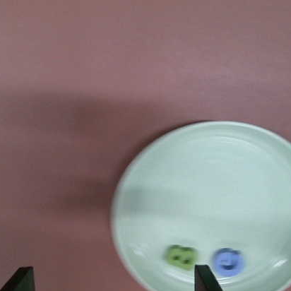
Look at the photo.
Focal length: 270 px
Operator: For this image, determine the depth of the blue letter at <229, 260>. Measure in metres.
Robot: 0.29 metres
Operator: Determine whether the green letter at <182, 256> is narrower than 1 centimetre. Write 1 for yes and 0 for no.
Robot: 0
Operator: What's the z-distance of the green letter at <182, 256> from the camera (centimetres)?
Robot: 29 centimetres
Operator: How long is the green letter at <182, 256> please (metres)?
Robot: 0.03 metres
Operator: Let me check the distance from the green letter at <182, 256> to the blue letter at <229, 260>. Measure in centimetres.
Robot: 5 centimetres
